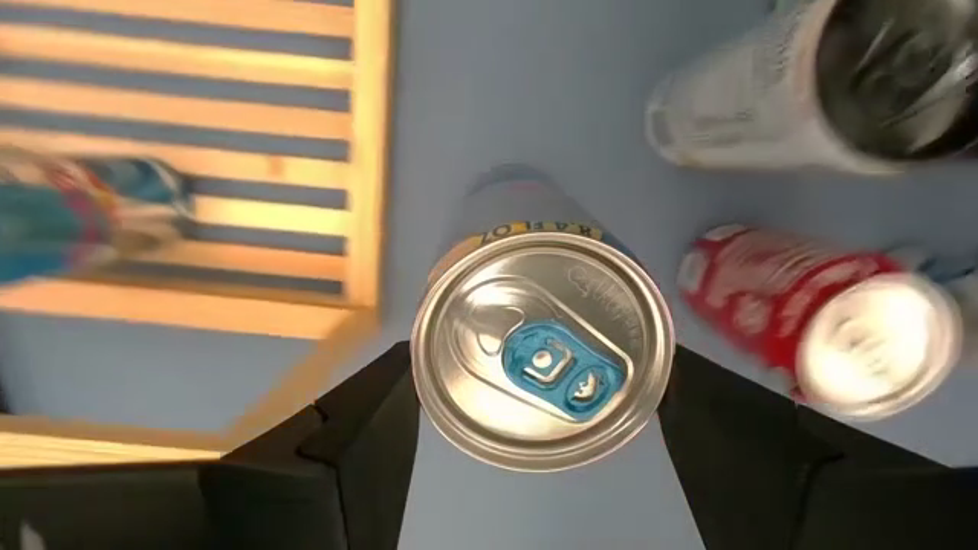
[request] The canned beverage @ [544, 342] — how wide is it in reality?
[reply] 5.4 cm
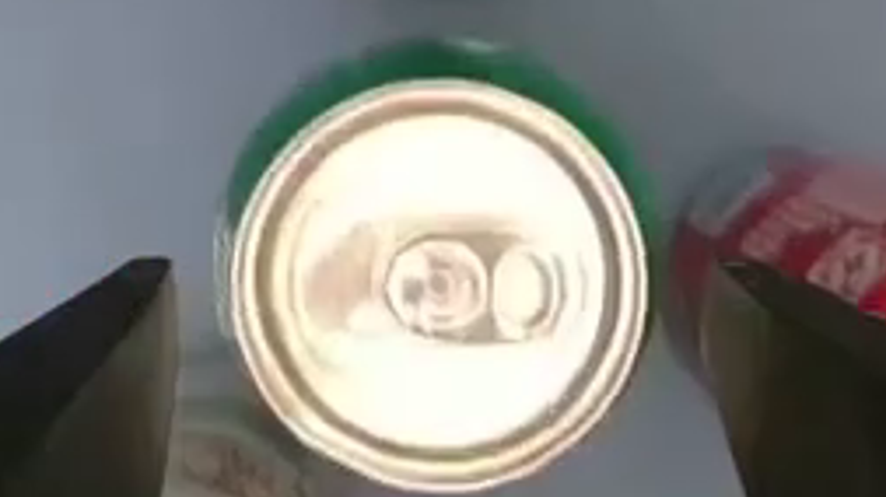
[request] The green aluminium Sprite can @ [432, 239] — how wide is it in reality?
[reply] 5.6 cm
